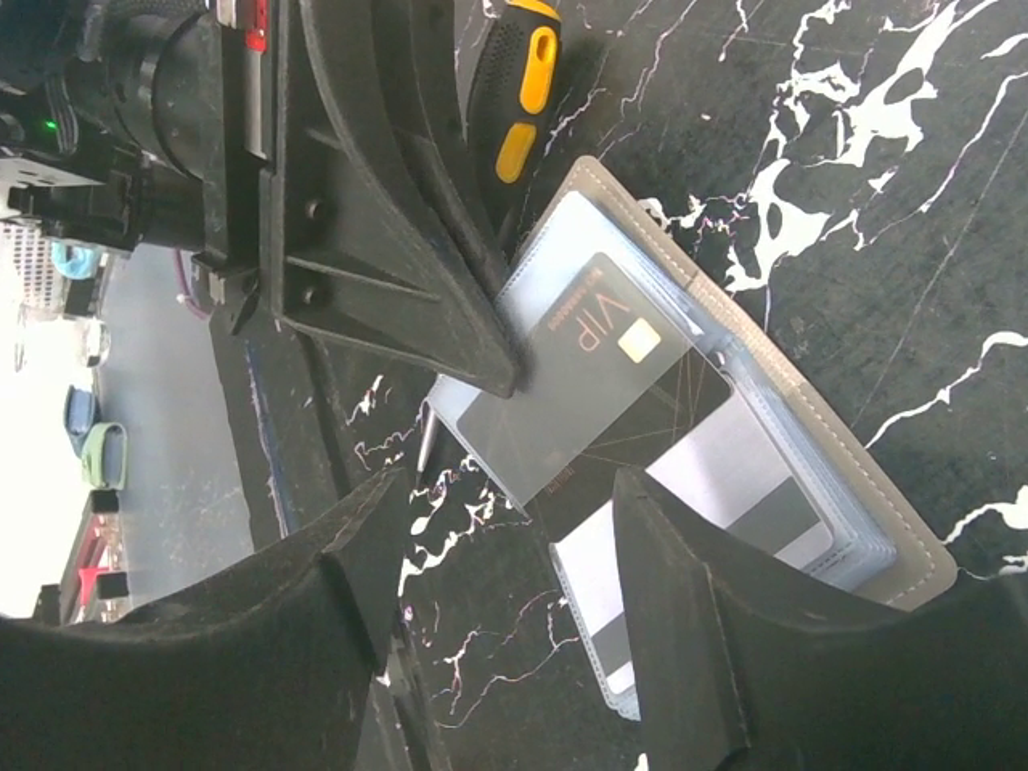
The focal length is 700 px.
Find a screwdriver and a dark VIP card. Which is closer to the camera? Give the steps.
Screwdriver: at (509, 111), depth ≈ 24.9 cm
Dark VIP card: at (604, 344), depth ≈ 20.1 cm
Depths: 20.1 < 24.9
Answer: dark VIP card
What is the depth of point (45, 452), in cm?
98.5
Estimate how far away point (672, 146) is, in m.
0.220
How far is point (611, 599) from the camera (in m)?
0.207
